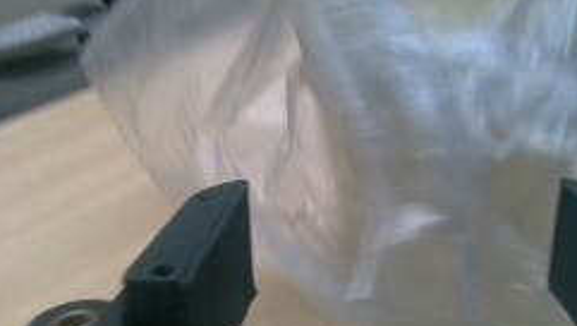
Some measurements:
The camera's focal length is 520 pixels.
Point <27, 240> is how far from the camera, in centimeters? 32.7 centimetres
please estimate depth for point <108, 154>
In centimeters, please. 38.2 centimetres
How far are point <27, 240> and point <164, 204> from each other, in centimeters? 8.2 centimetres
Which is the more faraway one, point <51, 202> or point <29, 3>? point <29, 3>
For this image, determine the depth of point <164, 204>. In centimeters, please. 33.1 centimetres
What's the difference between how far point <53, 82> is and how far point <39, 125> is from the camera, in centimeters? 134.1 centimetres
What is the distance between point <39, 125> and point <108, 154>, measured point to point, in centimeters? 8.2 centimetres
